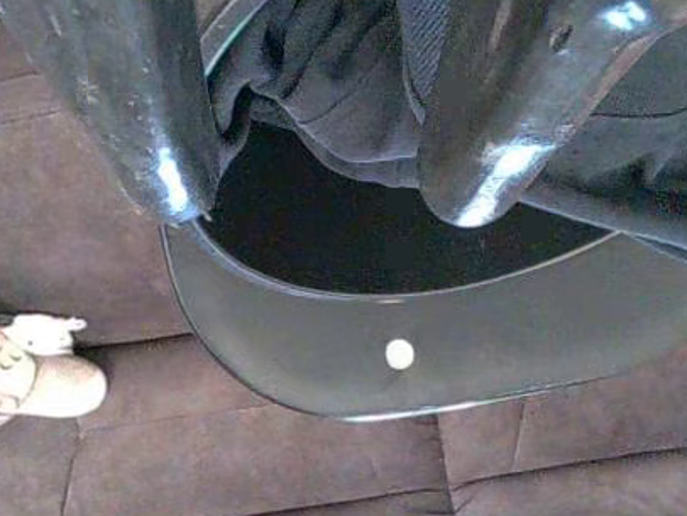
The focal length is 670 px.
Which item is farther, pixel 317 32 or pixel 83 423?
pixel 83 423

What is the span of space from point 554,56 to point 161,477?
103.5 cm

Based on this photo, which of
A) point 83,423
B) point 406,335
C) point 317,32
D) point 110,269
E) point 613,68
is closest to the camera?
point 613,68

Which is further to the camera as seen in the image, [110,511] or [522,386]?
[110,511]

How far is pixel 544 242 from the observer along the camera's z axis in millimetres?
432

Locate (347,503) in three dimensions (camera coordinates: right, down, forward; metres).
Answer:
(0.005, 0.372, 1.032)

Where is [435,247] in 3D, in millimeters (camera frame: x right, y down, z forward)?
(59, -7, 442)

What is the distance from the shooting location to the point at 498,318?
475 mm

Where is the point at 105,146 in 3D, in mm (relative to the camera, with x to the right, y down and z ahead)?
(-26, -12, 73)

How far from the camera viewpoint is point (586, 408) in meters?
1.033

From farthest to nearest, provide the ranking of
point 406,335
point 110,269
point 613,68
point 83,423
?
1. point 83,423
2. point 110,269
3. point 406,335
4. point 613,68

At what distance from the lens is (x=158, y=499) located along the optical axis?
3.273 feet

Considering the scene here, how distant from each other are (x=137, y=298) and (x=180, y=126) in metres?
0.845

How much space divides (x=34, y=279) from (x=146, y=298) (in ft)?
0.473

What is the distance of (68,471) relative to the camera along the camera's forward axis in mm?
991

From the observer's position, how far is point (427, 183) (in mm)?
106

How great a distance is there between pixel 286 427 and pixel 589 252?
65.0 cm

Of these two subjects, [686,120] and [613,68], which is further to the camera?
[686,120]

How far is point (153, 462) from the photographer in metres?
0.994

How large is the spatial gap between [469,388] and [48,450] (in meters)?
0.755

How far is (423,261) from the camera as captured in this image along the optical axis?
44.2 cm

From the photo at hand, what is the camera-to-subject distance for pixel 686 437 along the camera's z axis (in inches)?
40.71

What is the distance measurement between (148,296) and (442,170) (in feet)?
2.723
